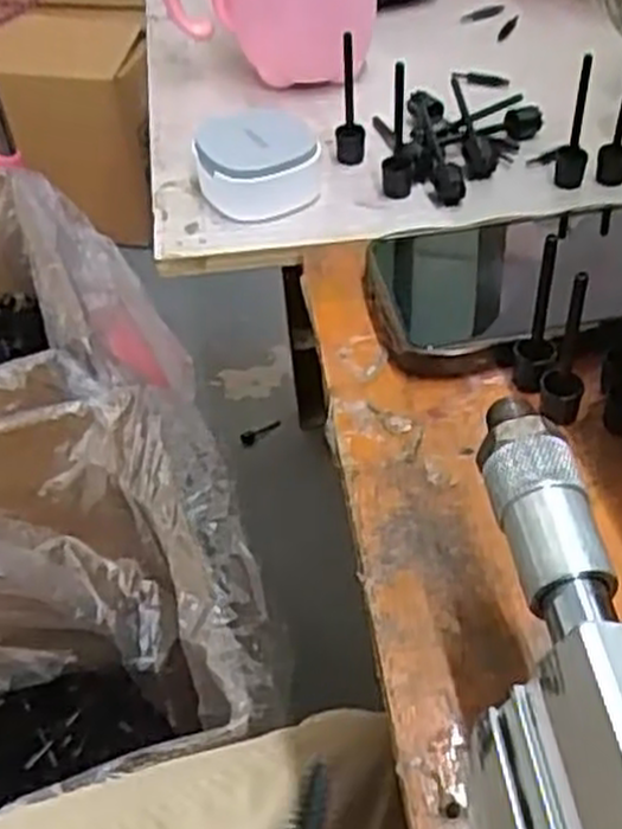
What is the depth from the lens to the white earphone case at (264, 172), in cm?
44.8
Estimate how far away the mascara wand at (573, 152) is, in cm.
44.6
